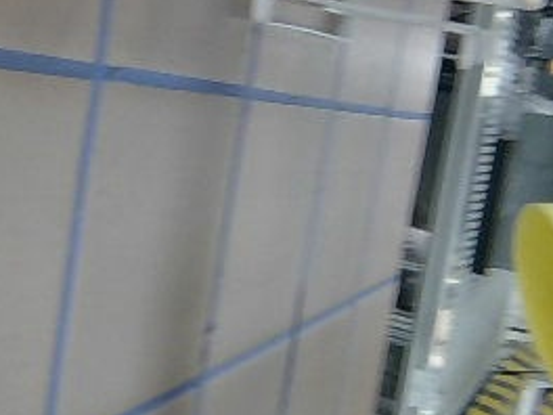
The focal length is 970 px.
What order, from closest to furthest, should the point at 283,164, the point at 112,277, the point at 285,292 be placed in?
the point at 112,277 < the point at 283,164 < the point at 285,292

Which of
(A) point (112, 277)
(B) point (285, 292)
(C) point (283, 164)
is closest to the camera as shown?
(A) point (112, 277)

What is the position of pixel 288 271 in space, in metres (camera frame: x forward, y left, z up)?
(0.989, -0.011, -0.064)

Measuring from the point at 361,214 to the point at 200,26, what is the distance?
0.580 meters

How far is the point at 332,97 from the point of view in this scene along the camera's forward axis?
3.257 ft

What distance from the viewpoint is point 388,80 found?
1199mm

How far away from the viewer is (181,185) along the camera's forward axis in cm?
70.4

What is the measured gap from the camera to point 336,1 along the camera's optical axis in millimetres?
935

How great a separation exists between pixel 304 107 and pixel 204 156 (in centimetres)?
22.0

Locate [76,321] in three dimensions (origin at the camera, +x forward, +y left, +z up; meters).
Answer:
(0.600, 0.125, -0.072)

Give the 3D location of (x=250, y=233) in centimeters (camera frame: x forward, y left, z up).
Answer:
(85.9, 2.3, -2.3)

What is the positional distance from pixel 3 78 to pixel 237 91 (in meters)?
0.309

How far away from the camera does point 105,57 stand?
563 mm

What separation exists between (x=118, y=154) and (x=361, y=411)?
3.129 feet

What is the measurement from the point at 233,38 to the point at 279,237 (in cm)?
26.6

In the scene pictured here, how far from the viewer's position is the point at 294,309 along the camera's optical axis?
1.046 metres

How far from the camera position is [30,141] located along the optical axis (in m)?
0.506

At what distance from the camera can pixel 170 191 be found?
690 millimetres

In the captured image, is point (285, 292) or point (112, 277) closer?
point (112, 277)

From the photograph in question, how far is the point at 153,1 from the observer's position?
602 mm

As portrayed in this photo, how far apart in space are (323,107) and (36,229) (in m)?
0.498
